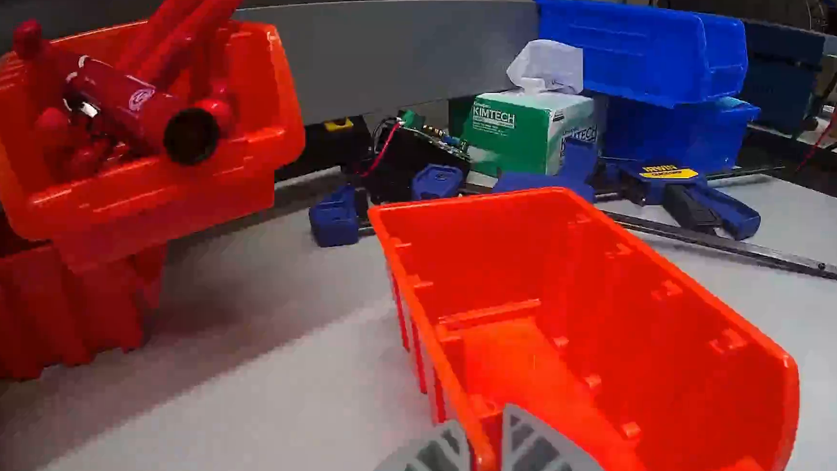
To grasp the storage box at (658, 55), the gripper must open about 8cm.
Measured in 3D, the distance from the storage box at (658, 55) to the small orange-red ribbed plastic bin at (538, 307) is 26cm.
The small orange-red ribbed plastic bin at (538, 307) sits 27cm from the camera.
Seen from the camera, the tissue carton lies at a depth of 42cm.
The longest side of the storage box at (658, 55) is approximately 16cm.
